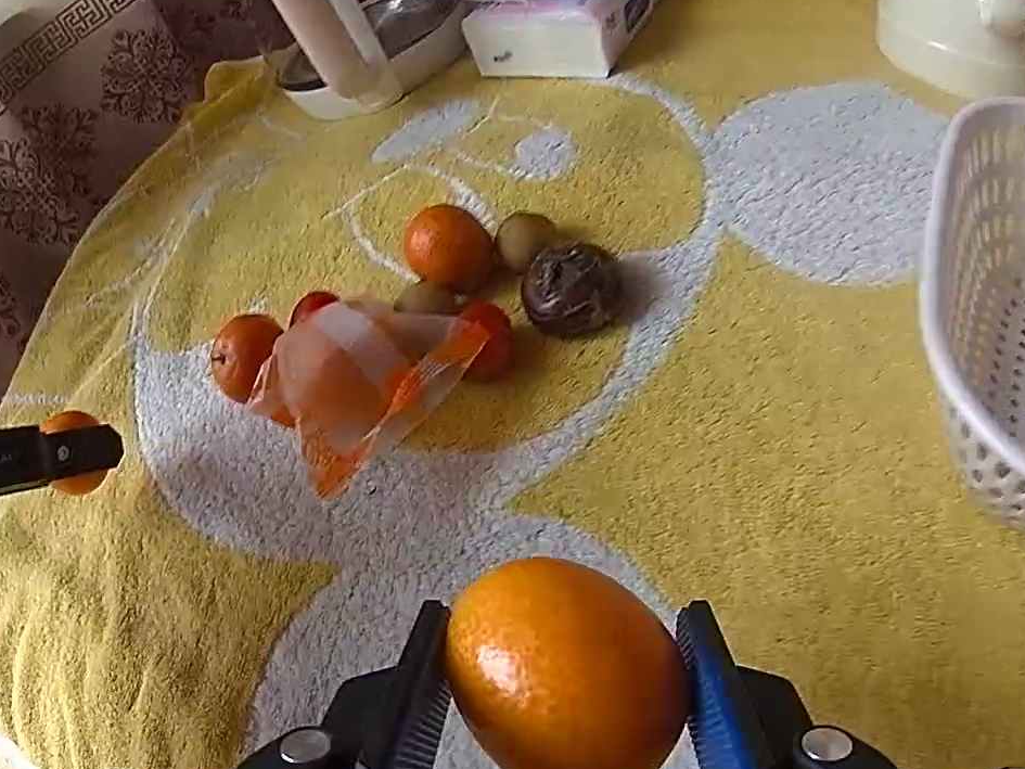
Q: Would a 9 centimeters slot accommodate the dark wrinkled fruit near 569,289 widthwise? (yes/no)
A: Yes
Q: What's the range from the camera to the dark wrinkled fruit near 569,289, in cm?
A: Approx. 23.8 centimeters
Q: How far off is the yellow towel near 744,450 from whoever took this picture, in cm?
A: Approx. 21.3 centimeters
